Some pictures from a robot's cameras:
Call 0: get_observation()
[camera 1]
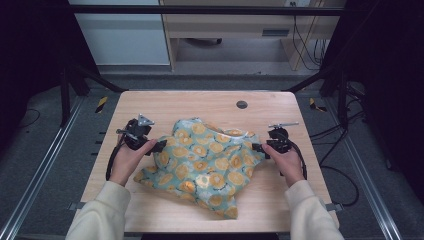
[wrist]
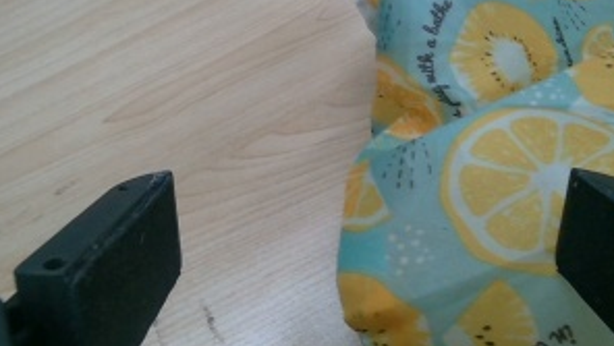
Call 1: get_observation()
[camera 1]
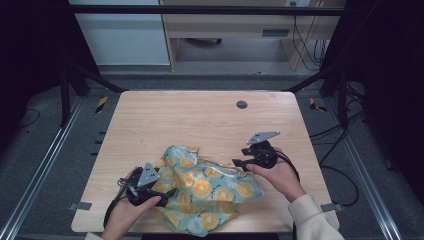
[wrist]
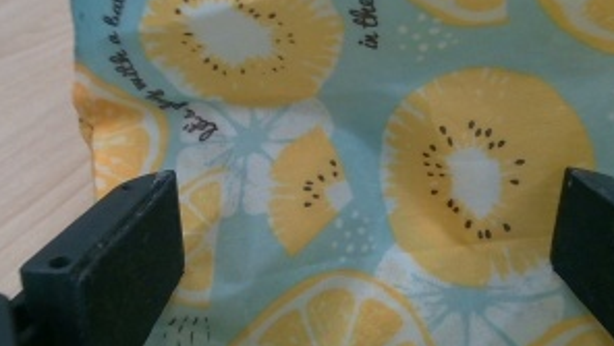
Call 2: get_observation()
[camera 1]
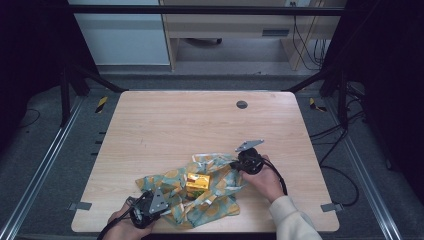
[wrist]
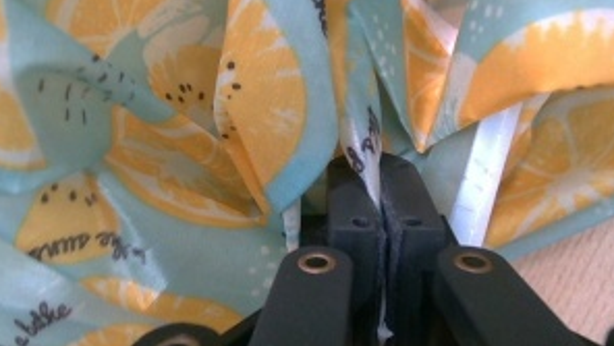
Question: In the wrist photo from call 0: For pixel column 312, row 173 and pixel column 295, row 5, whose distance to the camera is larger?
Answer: Pixel column 295, row 5

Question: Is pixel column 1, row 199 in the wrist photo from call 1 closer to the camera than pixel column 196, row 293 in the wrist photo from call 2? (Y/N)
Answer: N

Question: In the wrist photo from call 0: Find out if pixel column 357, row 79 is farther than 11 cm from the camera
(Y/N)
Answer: Y

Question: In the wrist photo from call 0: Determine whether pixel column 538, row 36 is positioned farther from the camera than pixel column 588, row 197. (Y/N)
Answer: Y

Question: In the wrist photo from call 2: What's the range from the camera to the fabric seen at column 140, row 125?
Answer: 12.1 cm

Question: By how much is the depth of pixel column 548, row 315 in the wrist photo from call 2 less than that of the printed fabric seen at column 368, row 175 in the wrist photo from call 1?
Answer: 4.1 cm

